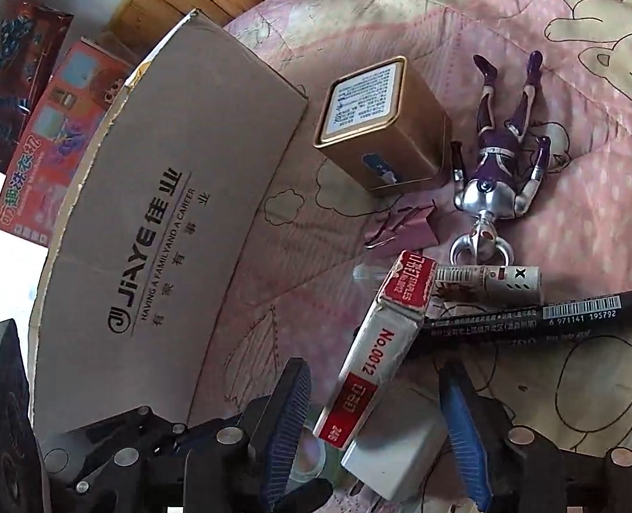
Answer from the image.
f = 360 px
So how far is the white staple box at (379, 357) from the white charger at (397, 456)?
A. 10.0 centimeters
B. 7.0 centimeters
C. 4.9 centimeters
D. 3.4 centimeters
C.
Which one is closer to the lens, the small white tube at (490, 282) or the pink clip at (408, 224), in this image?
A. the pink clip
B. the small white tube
B.
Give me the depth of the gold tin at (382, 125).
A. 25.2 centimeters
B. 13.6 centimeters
B.
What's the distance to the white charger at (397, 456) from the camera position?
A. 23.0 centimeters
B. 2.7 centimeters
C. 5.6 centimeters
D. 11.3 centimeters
D.
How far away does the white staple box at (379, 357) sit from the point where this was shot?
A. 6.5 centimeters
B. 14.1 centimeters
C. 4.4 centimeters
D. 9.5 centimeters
D.
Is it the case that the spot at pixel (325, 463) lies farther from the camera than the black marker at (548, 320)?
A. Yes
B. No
A.
